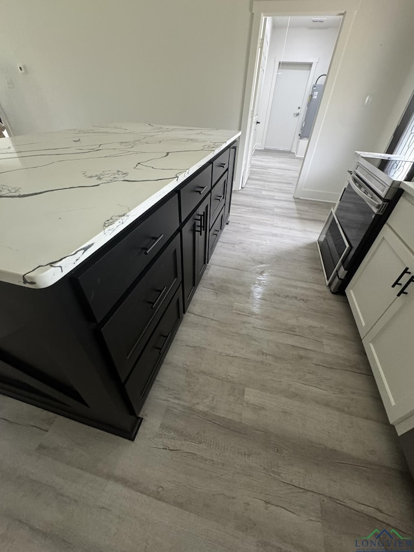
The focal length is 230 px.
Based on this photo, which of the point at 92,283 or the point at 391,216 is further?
the point at 391,216

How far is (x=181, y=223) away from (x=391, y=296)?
43.7 inches

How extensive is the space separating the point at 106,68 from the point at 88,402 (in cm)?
385

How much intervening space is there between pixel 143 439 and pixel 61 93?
14.5ft

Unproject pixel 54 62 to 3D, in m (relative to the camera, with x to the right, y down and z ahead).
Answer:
(-2.04, -2.85, 3.06)

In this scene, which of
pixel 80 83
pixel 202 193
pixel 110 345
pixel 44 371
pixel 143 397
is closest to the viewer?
pixel 110 345

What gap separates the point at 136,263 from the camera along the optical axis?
70cm

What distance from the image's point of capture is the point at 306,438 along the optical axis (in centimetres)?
104

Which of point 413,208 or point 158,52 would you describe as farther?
point 158,52

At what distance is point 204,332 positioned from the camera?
1467mm

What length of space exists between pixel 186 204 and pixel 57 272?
76cm

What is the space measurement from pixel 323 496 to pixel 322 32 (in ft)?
23.5

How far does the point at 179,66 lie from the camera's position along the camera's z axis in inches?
107

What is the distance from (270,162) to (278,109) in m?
1.98

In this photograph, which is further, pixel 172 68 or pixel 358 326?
pixel 172 68

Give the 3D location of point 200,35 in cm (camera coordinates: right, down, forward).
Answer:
(-7, -262, 251)

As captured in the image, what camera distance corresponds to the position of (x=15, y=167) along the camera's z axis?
841 millimetres

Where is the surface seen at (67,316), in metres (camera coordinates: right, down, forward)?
(-0.30, 0.09, 0.50)

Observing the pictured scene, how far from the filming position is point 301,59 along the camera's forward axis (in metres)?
5.01

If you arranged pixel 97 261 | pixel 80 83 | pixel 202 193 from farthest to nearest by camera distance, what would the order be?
1. pixel 80 83
2. pixel 202 193
3. pixel 97 261

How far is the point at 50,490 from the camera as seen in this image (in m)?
0.87

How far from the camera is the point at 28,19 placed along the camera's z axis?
286 cm

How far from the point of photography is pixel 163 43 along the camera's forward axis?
2.63 m
